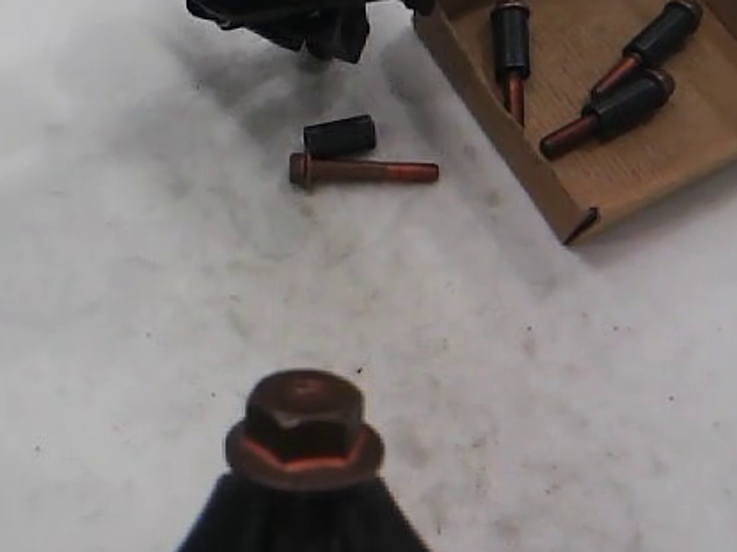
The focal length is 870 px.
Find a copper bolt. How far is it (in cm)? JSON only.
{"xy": [309, 171], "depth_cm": 41.8}
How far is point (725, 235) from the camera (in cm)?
42.4
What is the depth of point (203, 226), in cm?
42.2
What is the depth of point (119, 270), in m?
0.413
